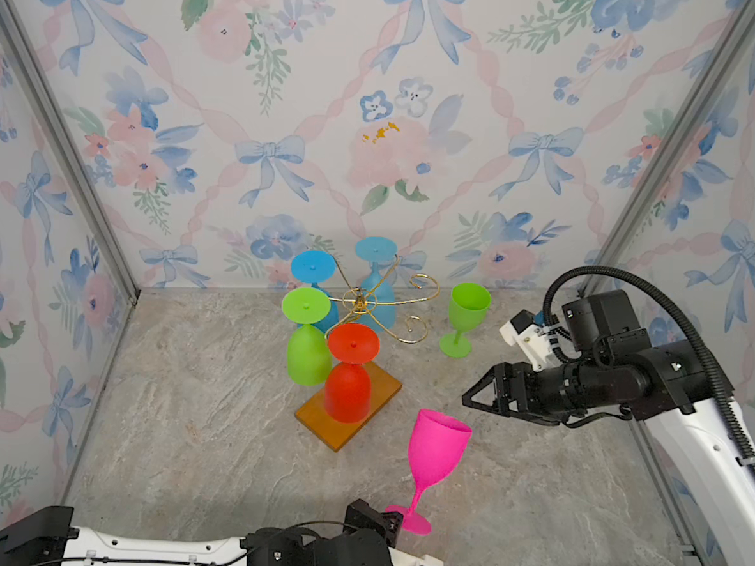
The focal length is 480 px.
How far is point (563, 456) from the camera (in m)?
0.951
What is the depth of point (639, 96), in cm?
88.8
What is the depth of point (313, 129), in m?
0.948
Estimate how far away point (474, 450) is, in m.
0.963
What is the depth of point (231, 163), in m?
0.999
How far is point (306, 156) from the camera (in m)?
0.989
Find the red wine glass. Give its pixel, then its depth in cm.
(350, 345), 69.3 cm
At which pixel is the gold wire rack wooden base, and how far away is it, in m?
(367, 298), 0.783 m
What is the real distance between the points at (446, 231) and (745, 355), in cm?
60.8
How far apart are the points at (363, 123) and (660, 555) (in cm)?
95.8
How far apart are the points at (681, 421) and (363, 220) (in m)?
0.806
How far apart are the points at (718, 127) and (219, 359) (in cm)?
107.6
